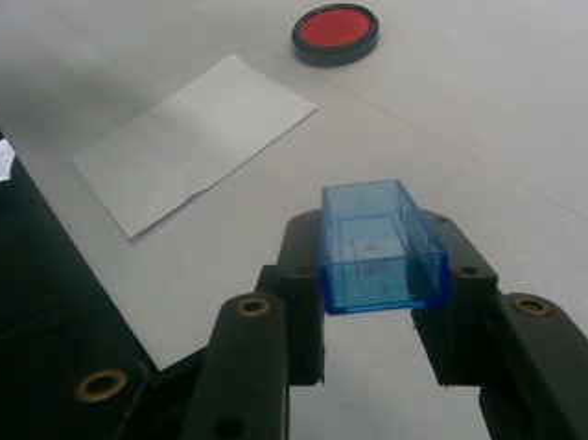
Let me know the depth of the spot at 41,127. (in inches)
About 13.0 in.
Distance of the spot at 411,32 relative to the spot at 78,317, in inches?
About 11.8 in.
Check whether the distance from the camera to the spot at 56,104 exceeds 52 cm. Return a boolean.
False
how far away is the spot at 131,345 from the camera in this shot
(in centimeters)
About 20.8 cm.
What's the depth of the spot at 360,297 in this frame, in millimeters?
About 77 mm.
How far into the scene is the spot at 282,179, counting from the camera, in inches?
About 9.7 in.
